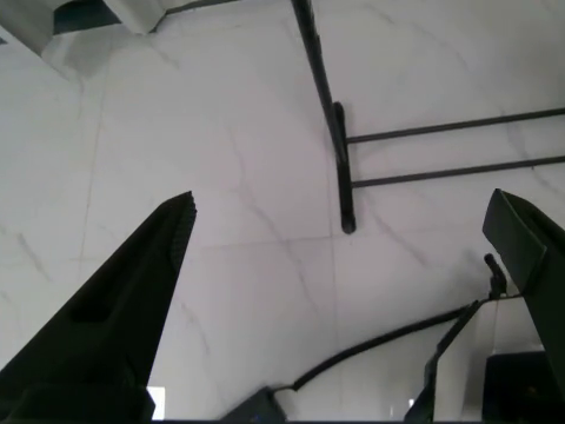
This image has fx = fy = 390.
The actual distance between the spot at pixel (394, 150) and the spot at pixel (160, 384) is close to 36 inches.
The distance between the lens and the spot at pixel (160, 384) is 42 inches.
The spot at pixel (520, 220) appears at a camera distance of 9 inches.
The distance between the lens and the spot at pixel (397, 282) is 39 inches.
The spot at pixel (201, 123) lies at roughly 50 inches from the camera.
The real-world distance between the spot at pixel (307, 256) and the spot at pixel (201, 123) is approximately 23 inches.
